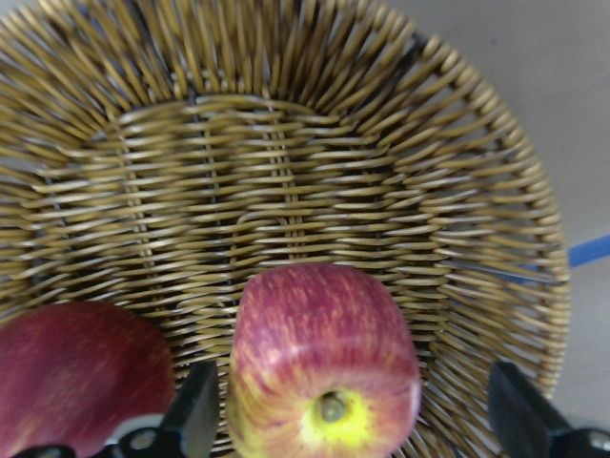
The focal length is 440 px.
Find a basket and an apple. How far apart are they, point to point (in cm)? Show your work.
Basket: at (195, 145), depth ~ 17.3 cm
Apple: at (325, 382), depth ~ 12.4 cm
Difference across the image ~ 9.0 cm
Depth difference = 17.3 - 12.4 = 4.9 cm
Distance = sqrt(difference across the image**2 + depth difference**2) = sqrt(9.0**2 + 4.9**2) = 10.2 cm
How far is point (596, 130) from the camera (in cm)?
18.4
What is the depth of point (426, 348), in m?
0.20
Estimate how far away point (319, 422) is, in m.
0.13
